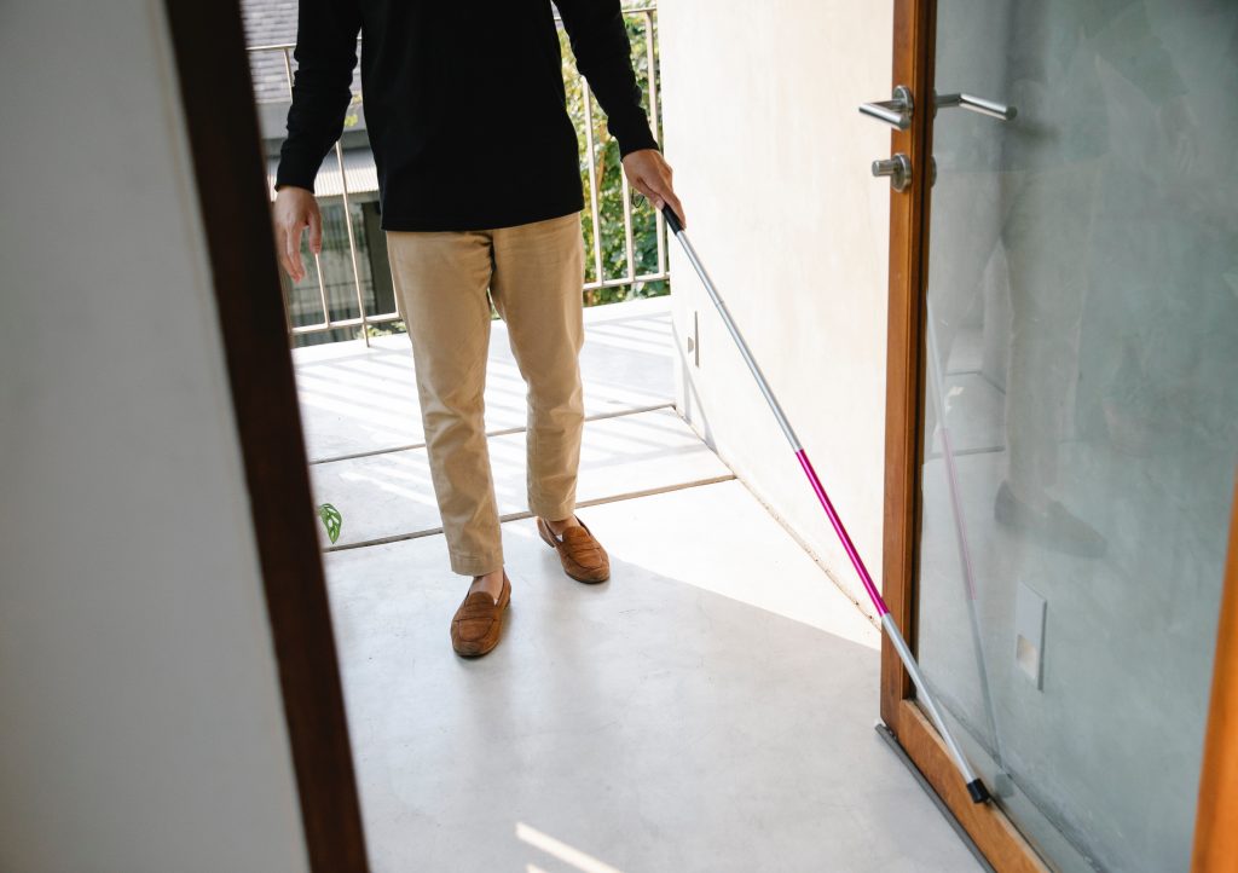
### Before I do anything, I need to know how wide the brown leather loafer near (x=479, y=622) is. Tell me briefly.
Maybe 0.09 meters.

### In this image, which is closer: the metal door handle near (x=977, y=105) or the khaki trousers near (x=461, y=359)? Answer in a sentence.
The metal door handle is closer.

